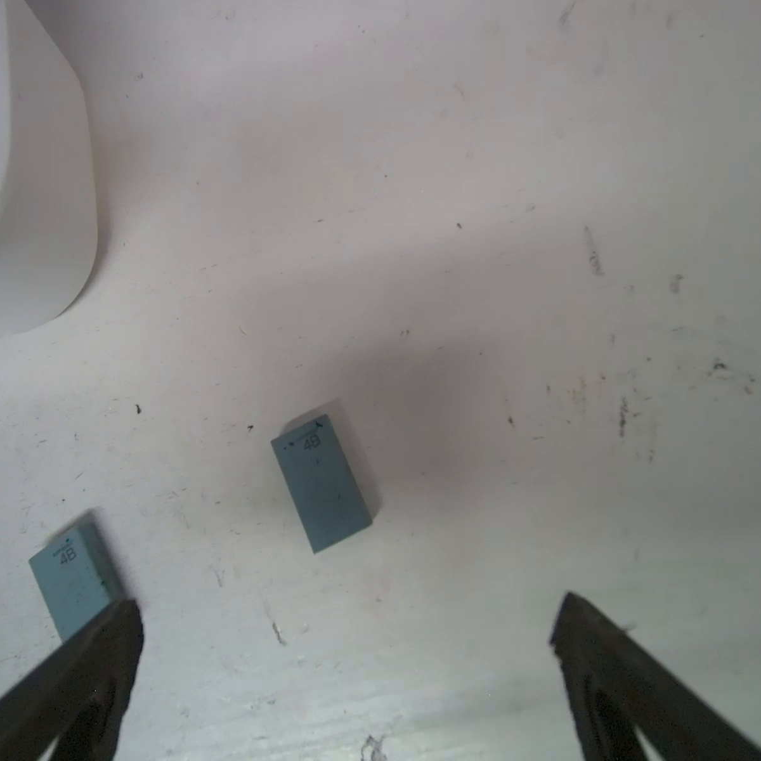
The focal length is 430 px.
- If one sentence says the blue eraser located at (74, 572) is not left of centre and another says the blue eraser located at (74, 572) is not right of centre, which sentence is wrong, the first or the second?
Options: the second | the first
- the first
- If the blue eraser located at (74, 572) is to end up where the blue-grey rectangular rubber eraser located at (319, 479) is now, must it go right or left in the camera view?
Options: left | right
- right
